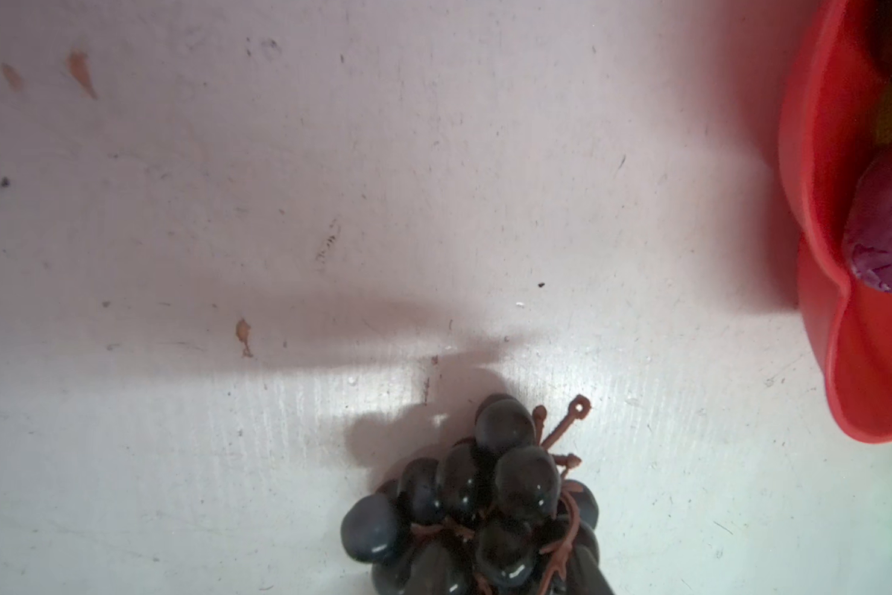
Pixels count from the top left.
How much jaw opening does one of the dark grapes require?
~0.017 m

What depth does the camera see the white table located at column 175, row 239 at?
~0.104 m

